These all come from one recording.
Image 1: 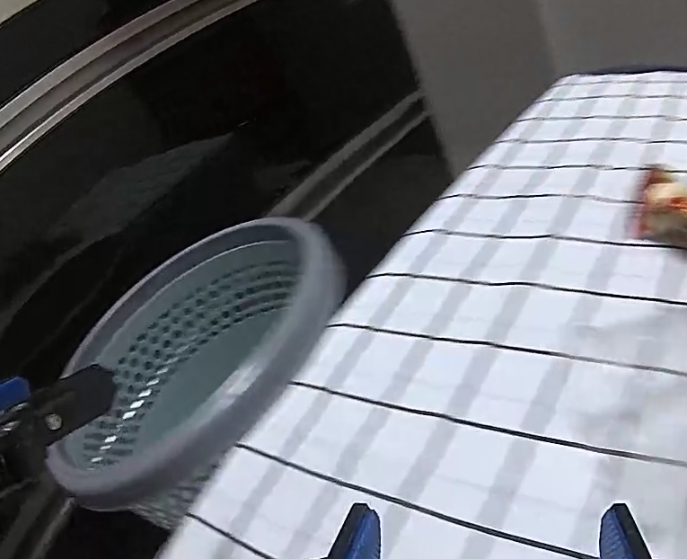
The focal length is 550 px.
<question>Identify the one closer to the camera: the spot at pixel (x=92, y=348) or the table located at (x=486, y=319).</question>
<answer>table located at (x=486, y=319)</answer>
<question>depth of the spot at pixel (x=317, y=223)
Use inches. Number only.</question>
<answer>29.3</answer>
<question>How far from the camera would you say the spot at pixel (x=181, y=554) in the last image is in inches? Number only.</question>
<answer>9.9</answer>
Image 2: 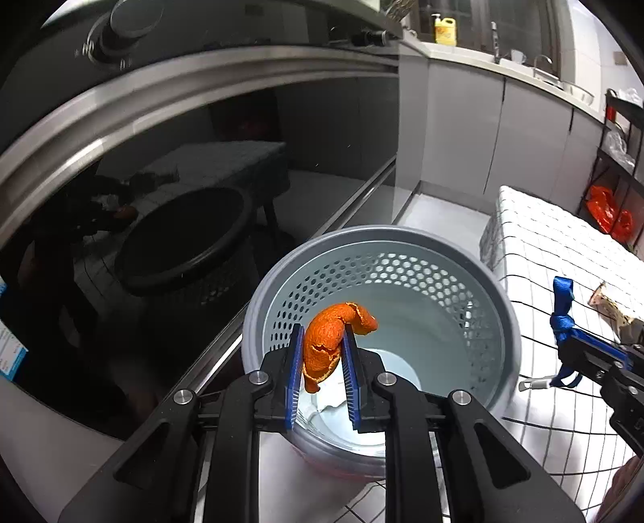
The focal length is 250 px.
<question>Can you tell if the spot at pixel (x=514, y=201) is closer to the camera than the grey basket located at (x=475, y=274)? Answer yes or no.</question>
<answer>no</answer>
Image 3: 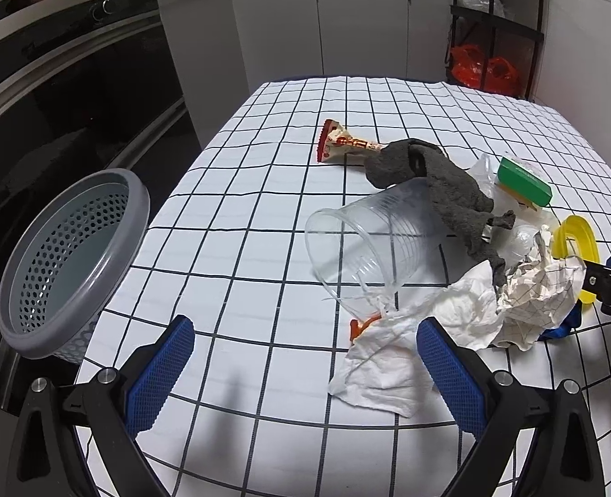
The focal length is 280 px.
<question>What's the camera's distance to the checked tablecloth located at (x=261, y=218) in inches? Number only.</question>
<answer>9.3</answer>
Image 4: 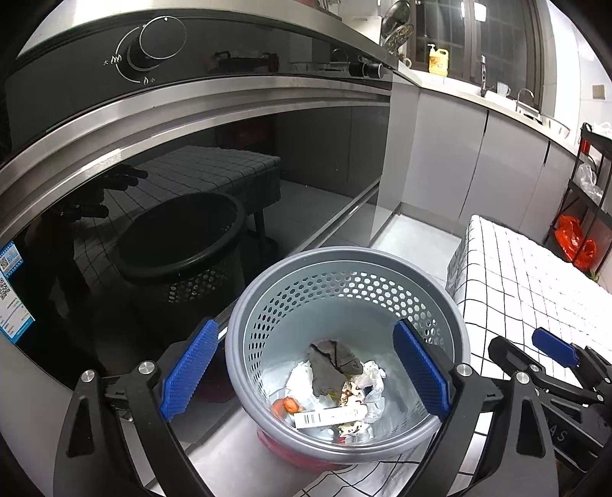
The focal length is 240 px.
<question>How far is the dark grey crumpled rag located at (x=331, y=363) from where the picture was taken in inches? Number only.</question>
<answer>15.5</answer>
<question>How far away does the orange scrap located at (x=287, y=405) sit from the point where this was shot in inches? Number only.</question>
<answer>14.2</answer>
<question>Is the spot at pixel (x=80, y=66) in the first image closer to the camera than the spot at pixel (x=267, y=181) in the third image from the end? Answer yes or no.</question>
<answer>no</answer>
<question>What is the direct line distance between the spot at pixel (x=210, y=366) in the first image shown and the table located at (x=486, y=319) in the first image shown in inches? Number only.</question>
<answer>13.1</answer>
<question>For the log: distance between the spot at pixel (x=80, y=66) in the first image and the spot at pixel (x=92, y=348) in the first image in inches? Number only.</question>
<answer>10.8</answer>
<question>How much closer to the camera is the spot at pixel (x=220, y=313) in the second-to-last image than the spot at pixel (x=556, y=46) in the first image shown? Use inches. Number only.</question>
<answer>38.2</answer>
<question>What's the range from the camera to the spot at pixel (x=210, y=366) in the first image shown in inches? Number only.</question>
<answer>21.2</answer>
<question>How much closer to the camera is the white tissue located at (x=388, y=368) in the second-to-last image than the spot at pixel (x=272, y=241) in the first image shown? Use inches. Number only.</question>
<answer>13.3</answer>
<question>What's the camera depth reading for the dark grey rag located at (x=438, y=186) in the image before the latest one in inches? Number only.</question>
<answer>6.2</answer>
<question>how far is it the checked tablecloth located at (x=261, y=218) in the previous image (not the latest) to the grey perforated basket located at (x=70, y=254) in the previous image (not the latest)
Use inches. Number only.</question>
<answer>13.9</answer>
